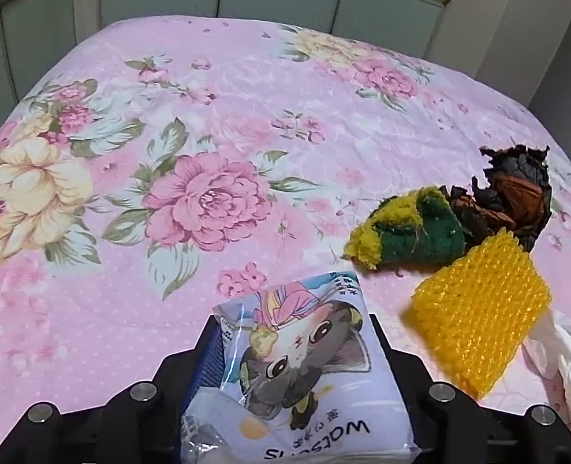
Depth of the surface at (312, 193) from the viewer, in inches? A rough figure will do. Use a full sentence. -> The surface at (312, 193) sits 9 inches from the camera.
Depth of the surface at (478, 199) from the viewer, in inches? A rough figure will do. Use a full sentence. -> The surface at (478, 199) sits 8 inches from the camera.
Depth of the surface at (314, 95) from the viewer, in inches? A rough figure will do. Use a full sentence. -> The surface at (314, 95) sits 12 inches from the camera.
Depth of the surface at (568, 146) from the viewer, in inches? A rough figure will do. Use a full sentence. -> The surface at (568, 146) sits 68 inches from the camera.
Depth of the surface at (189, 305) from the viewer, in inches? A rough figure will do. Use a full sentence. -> The surface at (189, 305) sits 6 inches from the camera.
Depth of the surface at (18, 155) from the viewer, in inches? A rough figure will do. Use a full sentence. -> The surface at (18, 155) sits 8 inches from the camera.
